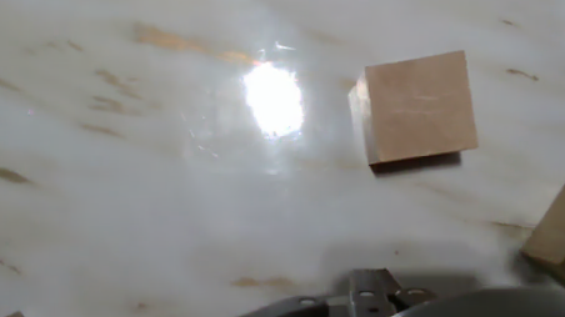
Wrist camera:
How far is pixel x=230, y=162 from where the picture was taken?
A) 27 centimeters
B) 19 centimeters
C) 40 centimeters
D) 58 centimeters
C)
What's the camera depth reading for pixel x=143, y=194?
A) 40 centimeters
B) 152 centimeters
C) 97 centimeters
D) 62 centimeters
A)
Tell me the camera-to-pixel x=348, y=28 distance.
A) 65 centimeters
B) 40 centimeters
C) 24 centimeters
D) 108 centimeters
B)
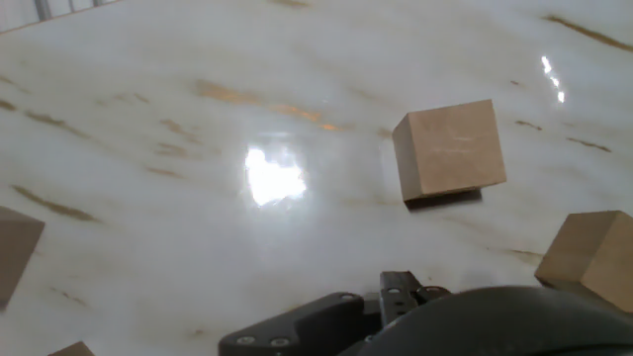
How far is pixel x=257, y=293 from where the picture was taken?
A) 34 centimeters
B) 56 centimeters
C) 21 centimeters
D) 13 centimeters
A)
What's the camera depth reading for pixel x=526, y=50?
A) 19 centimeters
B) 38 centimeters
B)
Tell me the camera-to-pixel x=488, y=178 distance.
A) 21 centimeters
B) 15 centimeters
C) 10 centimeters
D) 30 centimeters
D)
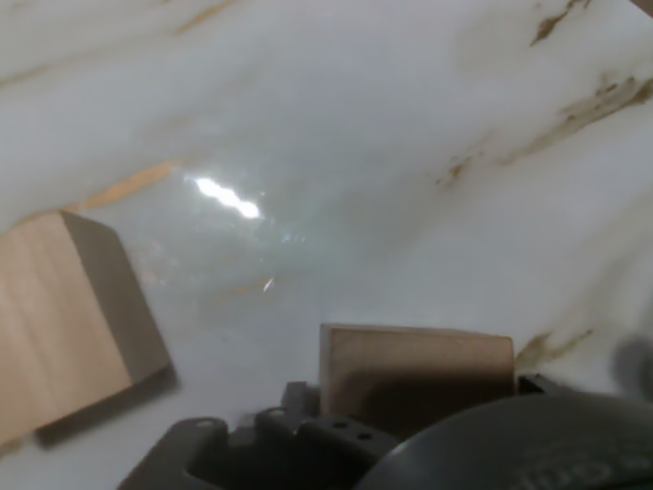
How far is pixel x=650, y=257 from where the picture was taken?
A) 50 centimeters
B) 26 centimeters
B)
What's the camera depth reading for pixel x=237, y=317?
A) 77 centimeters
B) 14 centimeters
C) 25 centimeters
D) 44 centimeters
C)
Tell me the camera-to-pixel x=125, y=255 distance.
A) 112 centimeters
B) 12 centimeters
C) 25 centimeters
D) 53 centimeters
C)
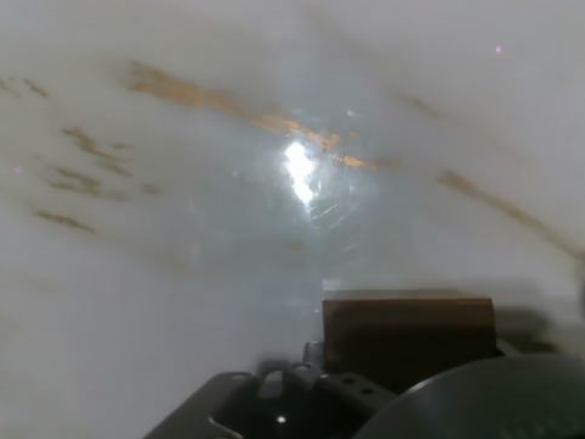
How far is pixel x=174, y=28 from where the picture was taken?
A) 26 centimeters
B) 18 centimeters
A)
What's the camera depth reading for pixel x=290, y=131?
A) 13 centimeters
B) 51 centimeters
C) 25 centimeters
C)
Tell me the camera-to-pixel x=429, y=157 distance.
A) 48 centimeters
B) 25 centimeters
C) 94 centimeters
B)
